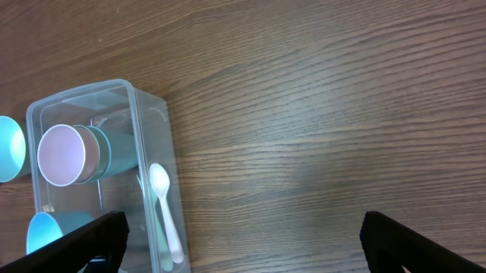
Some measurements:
Would moving the gripper 120 mm in its pointing direction leave it still before the white spoon at (159, 177)?
(a) No
(b) Yes
Answer: b
Exercise: find the lateral displacement from the fingertips to the white spoon at (159, 177).
(a) 129 mm left
(b) 129 mm right
Answer: a
